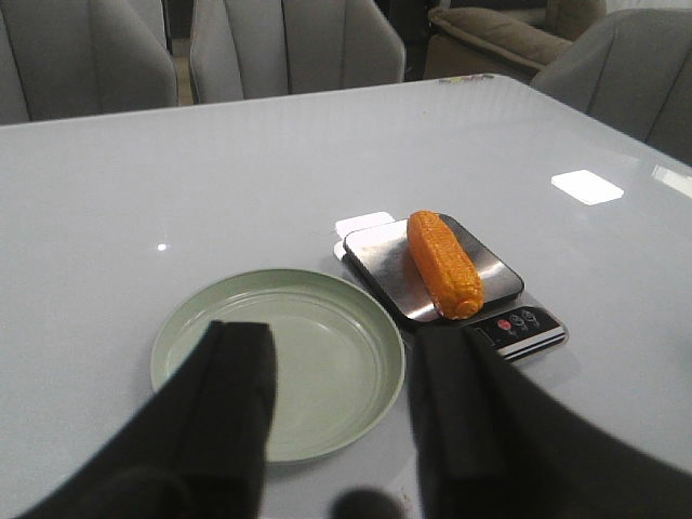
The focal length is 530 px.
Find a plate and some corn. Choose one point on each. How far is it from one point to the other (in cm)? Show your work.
Plate: pixel (340, 345), depth ≈ 45.9 cm
Corn: pixel (450, 276), depth ≈ 44.2 cm
Offset across the image ≈ 11.1 cm
Depth offset = 45.9 − 44.2 = 1.7 cm
Distance = √(offset across the image² + depth offset²) = √(11.1² + 1.7²) = 11.2 cm
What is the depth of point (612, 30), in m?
1.052
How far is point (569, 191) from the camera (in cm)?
73.7
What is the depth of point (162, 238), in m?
0.571
